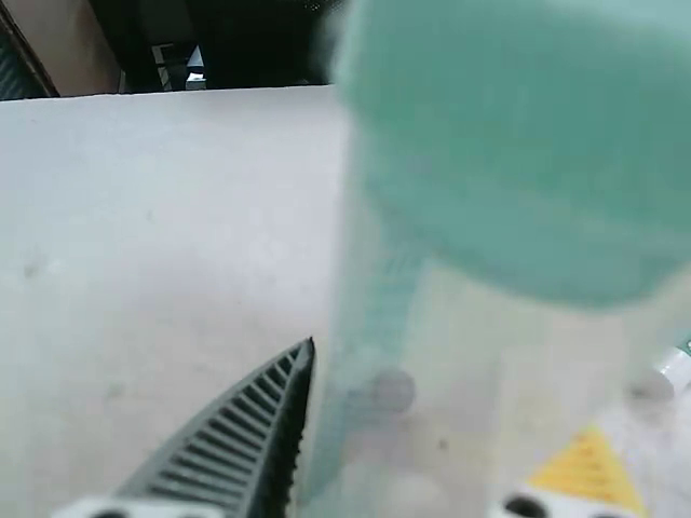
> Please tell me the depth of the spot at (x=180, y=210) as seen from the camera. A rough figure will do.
Roughly 0.34 m.
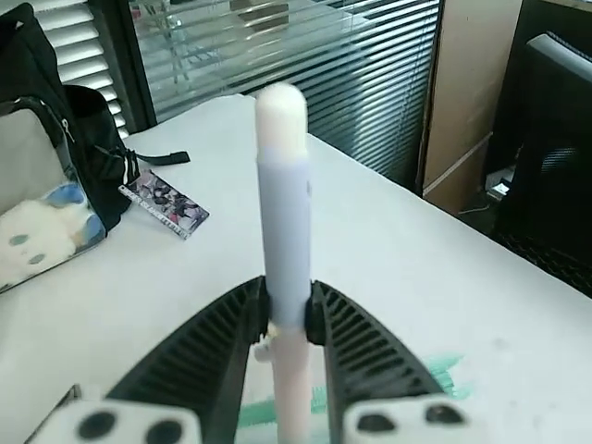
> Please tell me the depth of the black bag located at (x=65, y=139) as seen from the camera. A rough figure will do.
Roughly 0.42 m.
